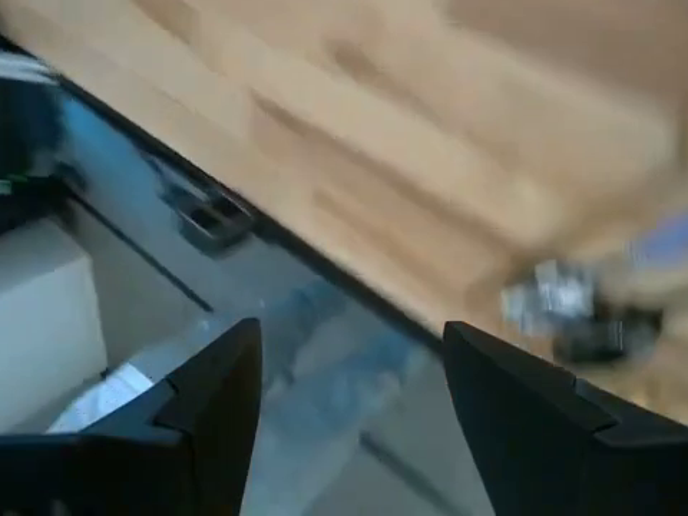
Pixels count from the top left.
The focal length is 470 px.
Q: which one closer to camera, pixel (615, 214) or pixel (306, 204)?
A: pixel (615, 214)
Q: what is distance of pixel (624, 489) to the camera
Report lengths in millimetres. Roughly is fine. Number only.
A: 55
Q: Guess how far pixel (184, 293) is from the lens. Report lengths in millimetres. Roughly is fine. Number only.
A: 2254
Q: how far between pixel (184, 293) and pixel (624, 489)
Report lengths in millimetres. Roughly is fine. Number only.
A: 2353
